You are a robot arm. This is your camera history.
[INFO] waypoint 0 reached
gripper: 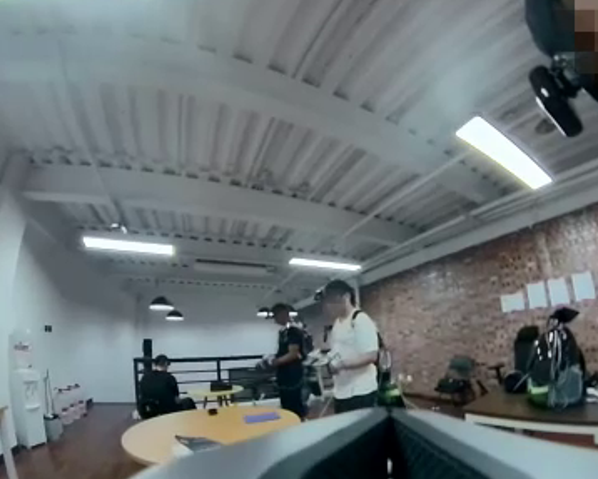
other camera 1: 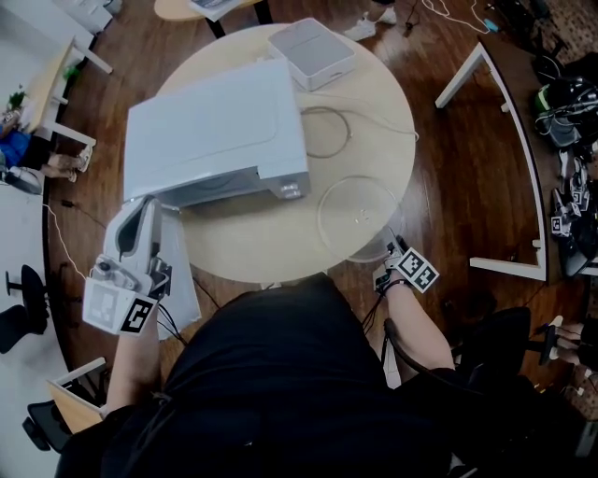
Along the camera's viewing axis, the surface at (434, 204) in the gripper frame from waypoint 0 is 3.04 m out.
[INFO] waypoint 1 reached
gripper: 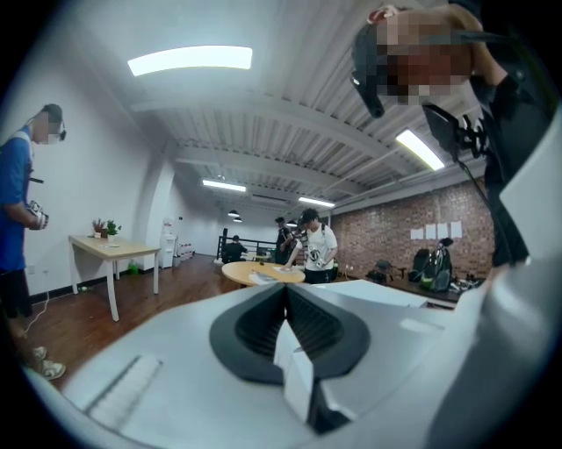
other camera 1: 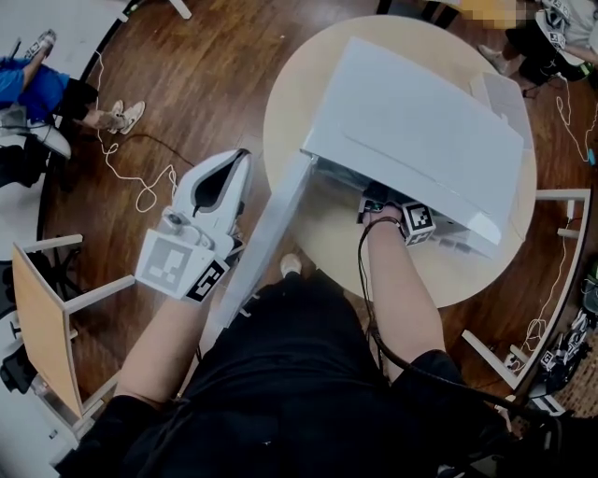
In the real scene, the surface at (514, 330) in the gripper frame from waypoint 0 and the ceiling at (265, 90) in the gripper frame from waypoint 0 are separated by 3.25 m, point to point.
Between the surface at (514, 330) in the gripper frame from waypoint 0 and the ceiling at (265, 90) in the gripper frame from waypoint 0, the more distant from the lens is the surface at (514, 330) in the gripper frame from waypoint 0.
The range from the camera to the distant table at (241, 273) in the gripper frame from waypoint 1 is 1.26 m.
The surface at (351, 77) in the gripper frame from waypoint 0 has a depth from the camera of 1.63 m.
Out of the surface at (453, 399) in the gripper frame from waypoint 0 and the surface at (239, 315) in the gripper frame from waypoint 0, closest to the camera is the surface at (453, 399) in the gripper frame from waypoint 0.
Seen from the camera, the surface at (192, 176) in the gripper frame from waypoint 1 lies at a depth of 3.37 m.
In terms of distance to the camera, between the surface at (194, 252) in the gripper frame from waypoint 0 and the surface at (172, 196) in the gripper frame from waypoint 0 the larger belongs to the surface at (194, 252) in the gripper frame from waypoint 0.
